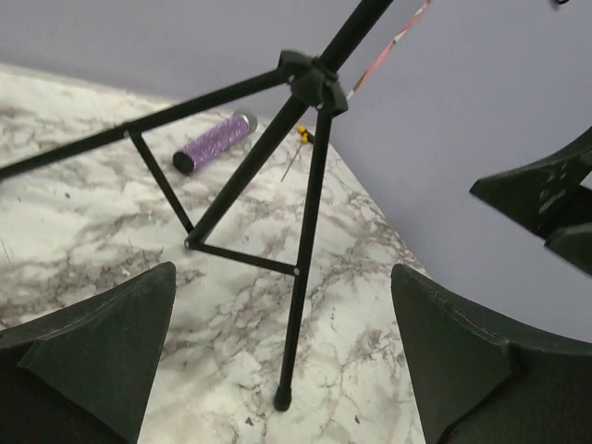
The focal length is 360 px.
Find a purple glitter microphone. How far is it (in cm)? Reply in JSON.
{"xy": [239, 125], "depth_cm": 64.2}
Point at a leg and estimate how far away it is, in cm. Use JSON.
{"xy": [282, 400], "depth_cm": 37.7}
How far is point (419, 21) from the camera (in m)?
0.82
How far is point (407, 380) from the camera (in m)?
0.55
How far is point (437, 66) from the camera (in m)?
0.80
